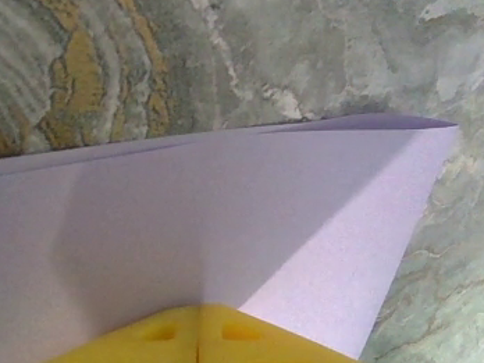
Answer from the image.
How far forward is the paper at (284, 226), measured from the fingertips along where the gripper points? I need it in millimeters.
11 millimeters
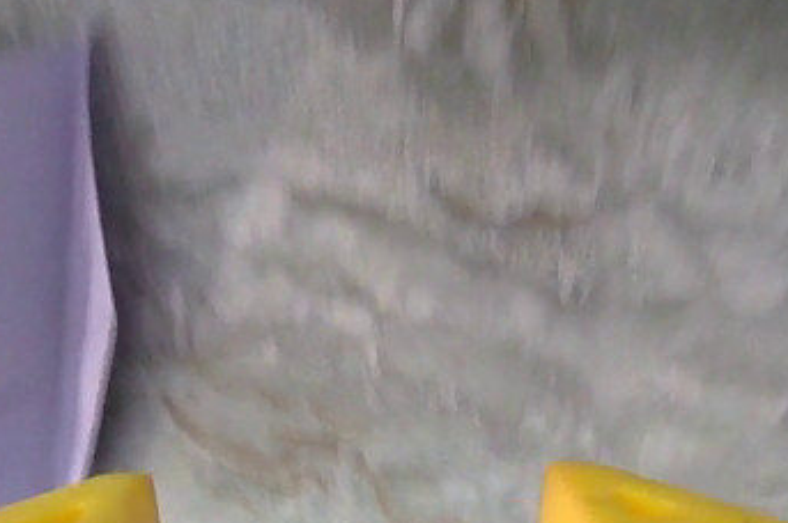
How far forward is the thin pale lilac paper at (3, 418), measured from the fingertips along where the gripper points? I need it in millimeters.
159 millimeters
